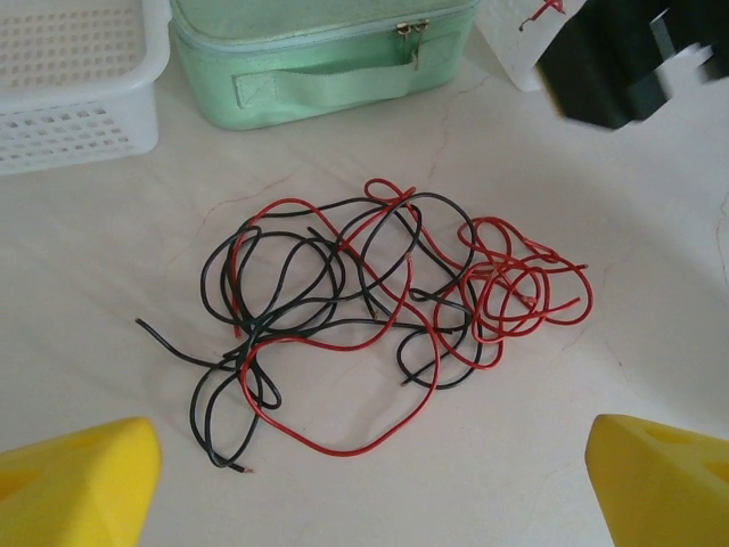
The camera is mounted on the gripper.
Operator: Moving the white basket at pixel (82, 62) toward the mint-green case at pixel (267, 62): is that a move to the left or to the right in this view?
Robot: right
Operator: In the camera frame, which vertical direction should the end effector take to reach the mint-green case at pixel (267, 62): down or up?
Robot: up
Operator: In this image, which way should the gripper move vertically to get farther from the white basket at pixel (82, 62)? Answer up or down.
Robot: down
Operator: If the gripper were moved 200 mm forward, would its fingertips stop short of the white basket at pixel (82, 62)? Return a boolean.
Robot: true
